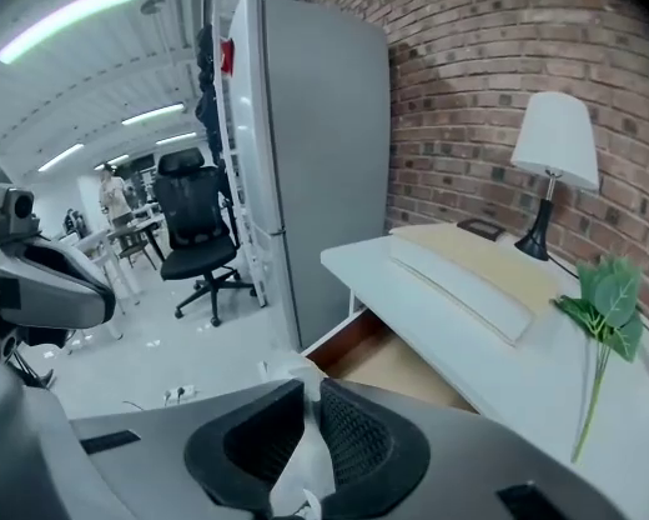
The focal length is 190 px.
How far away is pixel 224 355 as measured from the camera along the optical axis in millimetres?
943

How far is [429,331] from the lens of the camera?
0.561 feet

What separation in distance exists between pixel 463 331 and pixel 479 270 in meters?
0.075

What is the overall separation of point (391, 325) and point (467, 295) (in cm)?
9.7

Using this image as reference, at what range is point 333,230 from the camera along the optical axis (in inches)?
30.04

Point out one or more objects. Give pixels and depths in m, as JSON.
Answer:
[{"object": "drawer", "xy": [392, 364], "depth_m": 0.362}]

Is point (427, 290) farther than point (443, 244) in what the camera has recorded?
No

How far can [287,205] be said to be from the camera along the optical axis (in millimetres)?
632

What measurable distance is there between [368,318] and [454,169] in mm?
621

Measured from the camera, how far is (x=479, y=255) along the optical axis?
224mm

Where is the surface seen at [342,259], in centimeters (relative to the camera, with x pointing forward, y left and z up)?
(31.7, -3.0, 0.1)

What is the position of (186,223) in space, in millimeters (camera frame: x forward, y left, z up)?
(1289, 1072, 316)

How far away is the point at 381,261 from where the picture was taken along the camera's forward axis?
30.2 centimetres

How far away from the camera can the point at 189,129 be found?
3892 millimetres

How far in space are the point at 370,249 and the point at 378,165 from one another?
22.39 inches

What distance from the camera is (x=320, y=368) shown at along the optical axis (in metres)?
0.397

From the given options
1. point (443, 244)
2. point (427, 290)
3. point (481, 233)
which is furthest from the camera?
point (481, 233)
